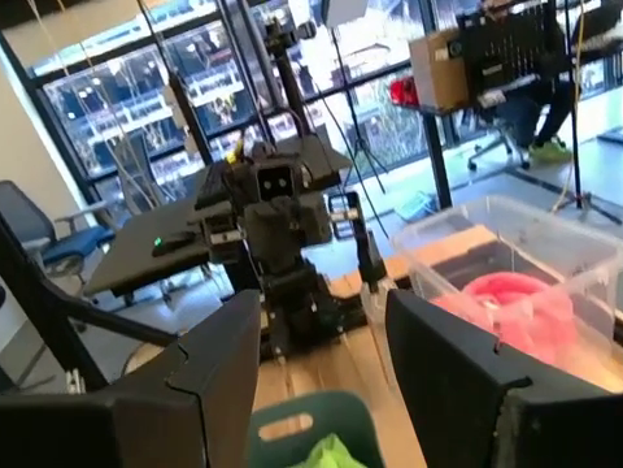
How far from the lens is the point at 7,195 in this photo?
295.5 cm

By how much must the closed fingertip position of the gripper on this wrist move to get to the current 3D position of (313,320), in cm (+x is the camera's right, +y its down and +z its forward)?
(-0.2, 12.5, 58.9)

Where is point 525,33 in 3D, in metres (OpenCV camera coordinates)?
(1.035, -0.975, 2.084)

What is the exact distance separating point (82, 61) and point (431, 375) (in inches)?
147.44

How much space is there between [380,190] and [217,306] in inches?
65.53

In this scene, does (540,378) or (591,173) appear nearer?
(540,378)

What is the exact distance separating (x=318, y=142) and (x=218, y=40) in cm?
239.0

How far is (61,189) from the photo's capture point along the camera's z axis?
3.21 metres

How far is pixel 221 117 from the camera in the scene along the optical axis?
3.44 meters

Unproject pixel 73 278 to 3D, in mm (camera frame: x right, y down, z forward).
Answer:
(-1700, 320, 2898)

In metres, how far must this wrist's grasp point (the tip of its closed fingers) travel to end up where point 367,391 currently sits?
0.51

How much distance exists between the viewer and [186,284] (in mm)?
3070

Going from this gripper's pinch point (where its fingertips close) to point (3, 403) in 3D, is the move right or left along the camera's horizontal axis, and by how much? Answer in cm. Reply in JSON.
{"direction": "left", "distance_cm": 3.0}

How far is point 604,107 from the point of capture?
3.52m

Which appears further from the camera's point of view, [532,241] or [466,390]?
[532,241]

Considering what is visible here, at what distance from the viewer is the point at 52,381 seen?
251.2cm

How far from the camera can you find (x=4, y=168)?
3.05m

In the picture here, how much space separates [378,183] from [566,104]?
1399 mm

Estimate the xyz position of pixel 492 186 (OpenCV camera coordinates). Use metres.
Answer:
(1.252, -0.328, 2.979)

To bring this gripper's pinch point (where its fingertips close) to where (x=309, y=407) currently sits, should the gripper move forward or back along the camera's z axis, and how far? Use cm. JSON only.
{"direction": "forward", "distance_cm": 32.7}

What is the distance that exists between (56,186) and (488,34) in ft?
10.31

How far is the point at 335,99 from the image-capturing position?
3487 millimetres

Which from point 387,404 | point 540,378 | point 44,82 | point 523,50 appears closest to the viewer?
point 540,378

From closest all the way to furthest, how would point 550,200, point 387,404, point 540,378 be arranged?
1. point 540,378
2. point 387,404
3. point 550,200

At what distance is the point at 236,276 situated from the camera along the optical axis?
1.09 meters

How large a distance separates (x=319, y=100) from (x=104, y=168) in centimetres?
186.8

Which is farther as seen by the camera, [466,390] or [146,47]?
[146,47]
